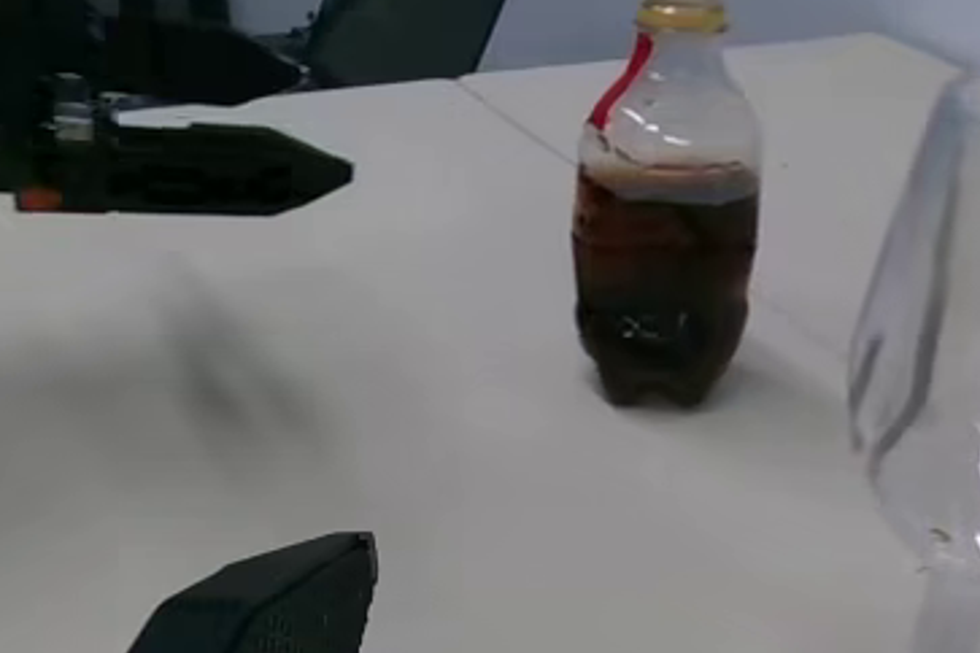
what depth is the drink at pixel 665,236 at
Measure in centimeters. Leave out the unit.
37
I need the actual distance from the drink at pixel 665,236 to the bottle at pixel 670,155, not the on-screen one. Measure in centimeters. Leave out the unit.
3
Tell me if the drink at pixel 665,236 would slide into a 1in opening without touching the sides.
Nope
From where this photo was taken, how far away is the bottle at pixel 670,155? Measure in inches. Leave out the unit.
14
